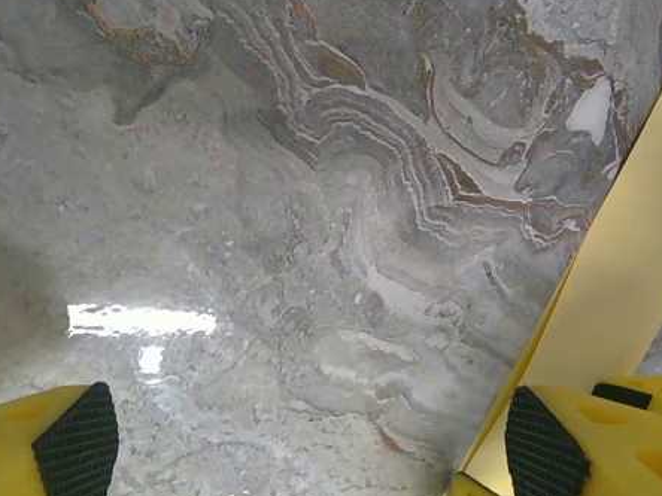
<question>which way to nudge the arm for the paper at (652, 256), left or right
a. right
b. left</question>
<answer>a</answer>
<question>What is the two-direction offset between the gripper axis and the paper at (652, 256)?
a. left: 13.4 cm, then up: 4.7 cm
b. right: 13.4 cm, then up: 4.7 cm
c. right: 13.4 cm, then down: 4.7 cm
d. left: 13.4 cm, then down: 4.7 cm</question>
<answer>c</answer>
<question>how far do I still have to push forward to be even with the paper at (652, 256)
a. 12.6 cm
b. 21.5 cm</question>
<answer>a</answer>
